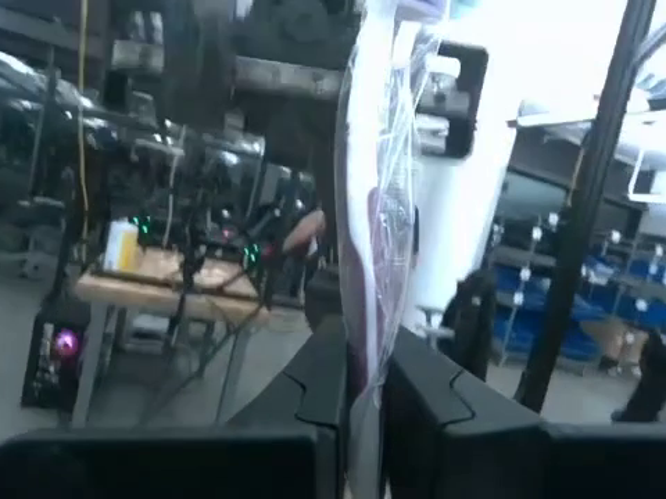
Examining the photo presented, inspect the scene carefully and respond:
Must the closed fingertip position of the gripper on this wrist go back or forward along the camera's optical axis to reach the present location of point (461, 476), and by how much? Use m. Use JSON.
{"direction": "back", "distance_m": 0.058}

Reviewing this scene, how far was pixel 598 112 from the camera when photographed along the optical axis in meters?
0.731

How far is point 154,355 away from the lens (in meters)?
2.751

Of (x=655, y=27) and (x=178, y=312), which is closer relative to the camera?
(x=655, y=27)

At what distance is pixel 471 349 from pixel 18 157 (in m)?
4.032

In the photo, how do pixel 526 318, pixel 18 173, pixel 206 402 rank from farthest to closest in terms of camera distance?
pixel 526 318
pixel 18 173
pixel 206 402

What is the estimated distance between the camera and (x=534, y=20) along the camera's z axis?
3.048m

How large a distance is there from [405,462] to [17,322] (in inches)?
150.67

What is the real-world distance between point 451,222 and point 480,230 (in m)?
0.301

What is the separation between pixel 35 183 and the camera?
387.5cm

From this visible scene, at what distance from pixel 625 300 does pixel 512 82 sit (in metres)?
3.150

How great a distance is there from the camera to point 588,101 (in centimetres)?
324.5

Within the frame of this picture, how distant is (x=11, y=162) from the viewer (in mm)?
3839

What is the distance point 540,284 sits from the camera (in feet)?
16.292

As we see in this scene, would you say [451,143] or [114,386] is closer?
[451,143]

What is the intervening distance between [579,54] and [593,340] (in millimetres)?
3379

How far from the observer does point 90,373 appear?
1714mm

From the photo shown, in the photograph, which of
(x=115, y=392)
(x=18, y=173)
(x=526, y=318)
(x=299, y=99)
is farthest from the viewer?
(x=526, y=318)

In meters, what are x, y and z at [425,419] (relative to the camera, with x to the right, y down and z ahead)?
(0.013, 0.024, 0.063)

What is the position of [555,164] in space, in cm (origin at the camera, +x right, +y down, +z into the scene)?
(246.9, -94.7, 505.1)

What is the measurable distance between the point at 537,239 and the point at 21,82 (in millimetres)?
5323

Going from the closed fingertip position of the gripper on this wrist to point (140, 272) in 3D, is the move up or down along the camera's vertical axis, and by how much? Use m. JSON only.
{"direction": "down", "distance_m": 0.080}

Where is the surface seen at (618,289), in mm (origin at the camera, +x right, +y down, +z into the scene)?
(3254, 452, 5192)

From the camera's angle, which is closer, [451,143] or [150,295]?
[451,143]

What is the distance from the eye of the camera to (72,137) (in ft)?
13.013

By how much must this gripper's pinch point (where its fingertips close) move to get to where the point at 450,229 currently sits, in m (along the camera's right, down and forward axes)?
(1.191, -0.226, 4.540)

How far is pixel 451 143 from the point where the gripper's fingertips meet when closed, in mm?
146
